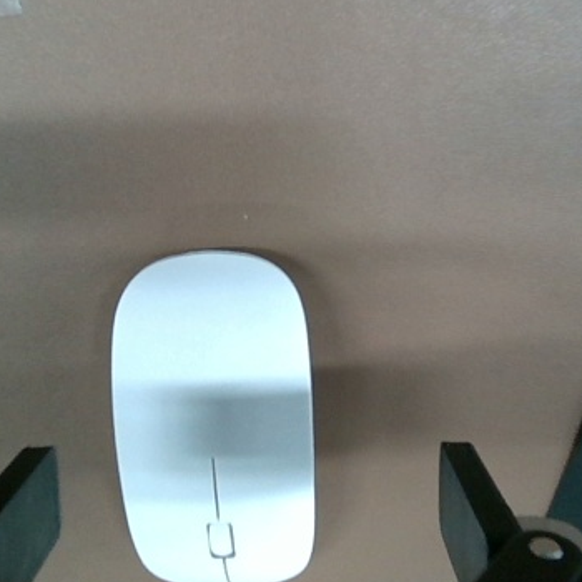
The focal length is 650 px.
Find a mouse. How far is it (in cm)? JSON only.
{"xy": [212, 381], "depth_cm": 18.4}
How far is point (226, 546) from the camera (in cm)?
19.7
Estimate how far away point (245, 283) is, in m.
0.187
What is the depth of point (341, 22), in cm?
18.2
